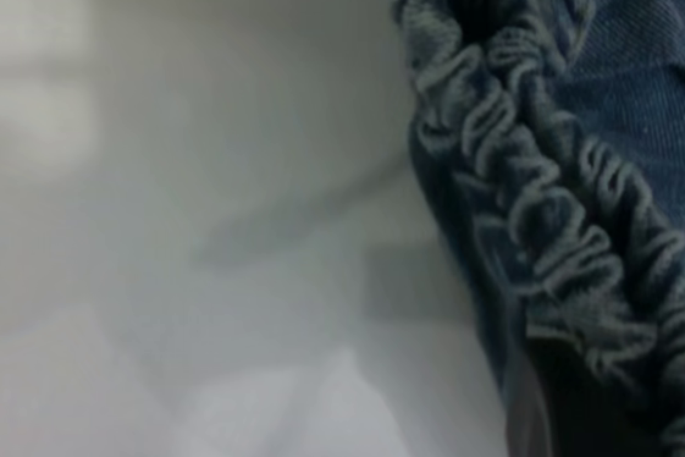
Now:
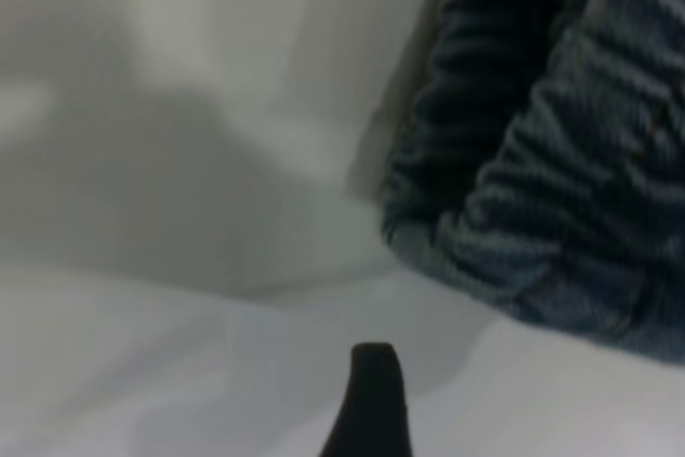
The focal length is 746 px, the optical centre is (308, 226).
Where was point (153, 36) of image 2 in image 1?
out of view
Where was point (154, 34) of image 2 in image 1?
out of view
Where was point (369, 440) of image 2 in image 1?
on the gripper
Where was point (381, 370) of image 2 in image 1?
on the gripper
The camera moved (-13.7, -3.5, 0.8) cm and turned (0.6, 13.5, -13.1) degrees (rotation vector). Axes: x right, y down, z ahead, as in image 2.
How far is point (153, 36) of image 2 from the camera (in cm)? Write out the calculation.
Same point in image 1: out of view, so can't triangulate
Depth by eye ~ 12.9 cm
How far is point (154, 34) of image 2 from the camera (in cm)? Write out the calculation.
Same point in image 1: out of view, so can't triangulate
Depth by eye ~ 12.9 cm
